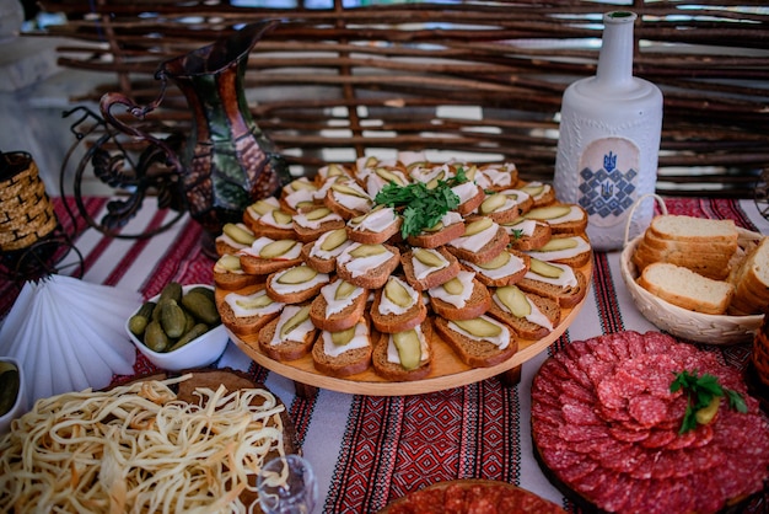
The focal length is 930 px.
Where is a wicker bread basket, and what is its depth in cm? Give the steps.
Position in the image: (684, 316)
Edges: (620, 264), (746, 342)
Apparent span = √((746 − 620)² + (342 − 264)²) = 148 px
Real span ≈ 16.7 cm
Distance = focal length × real span / apparent span = 930 × 16.7 / 148 = 104.9 cm
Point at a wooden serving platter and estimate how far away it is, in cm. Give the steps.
Position in the image: (434, 383)
Edges: (246, 353), (570, 324)
Apparent span = √((570 − 246)² + (353 − 324)²) = 325 px
Real span ≈ 34.2 cm
Distance = focal length × real span / apparent span = 930 × 34.2 / 325 = 97.9 cm
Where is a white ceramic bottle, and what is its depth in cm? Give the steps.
Position in the image: (611, 139)
Edges: (606, 250), (616, 11)
Apparent span = √((616 − 606)² + (250 − 11)²) = 239 px
Real span ≈ 30.0 cm
Distance = focal length × real span / apparent span = 930 × 30.0 / 239 = 116.7 cm
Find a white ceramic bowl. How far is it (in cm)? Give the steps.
Position in the image: (188, 351)
Edges: (139, 351), (229, 340)
Apparent span = √((229 − 139)² + (351 − 340)²) = 91 px
Real span ≈ 10.5 cm
Distance = focal length × real span / apparent span = 930 × 10.5 / 91 = 107.3 cm
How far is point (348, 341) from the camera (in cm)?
98.7
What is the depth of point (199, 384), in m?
1.028
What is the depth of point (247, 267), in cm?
109.5
